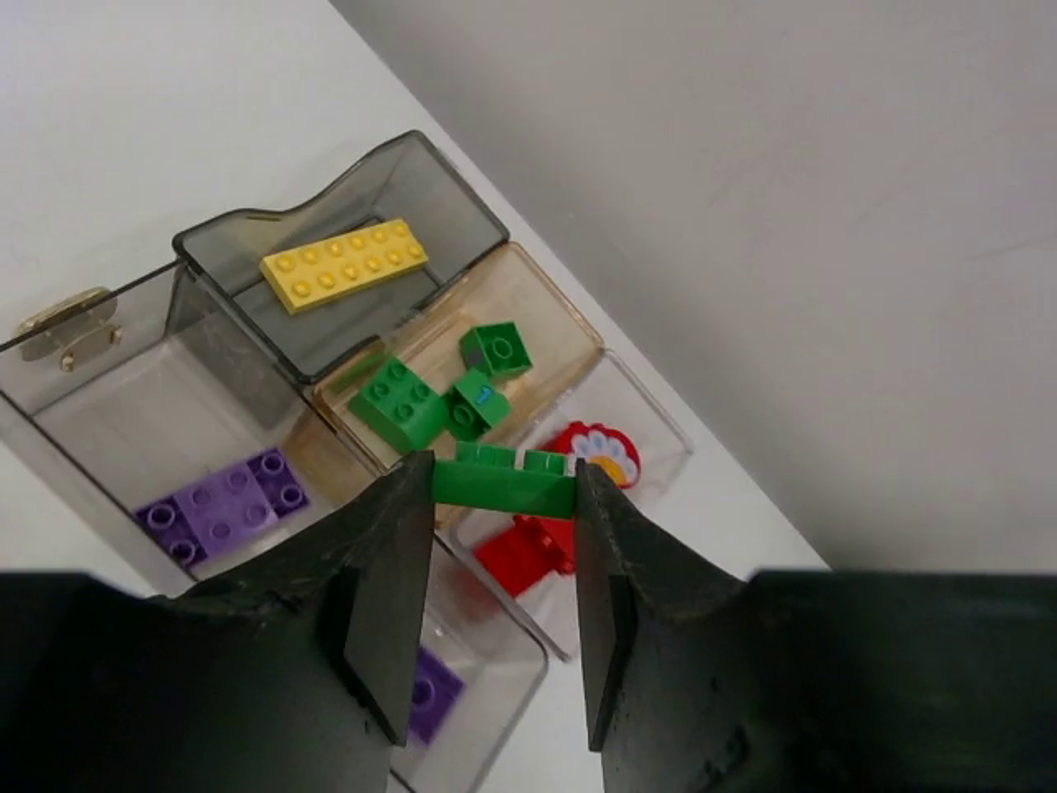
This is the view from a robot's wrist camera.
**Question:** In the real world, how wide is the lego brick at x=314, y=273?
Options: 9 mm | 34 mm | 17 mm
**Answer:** 34 mm

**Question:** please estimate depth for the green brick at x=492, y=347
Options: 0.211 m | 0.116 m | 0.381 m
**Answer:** 0.381 m

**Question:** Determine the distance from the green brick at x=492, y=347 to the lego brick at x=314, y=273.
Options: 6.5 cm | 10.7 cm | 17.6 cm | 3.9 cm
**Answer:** 10.7 cm

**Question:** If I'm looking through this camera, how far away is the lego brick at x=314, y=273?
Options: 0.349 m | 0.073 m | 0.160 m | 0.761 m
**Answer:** 0.349 m

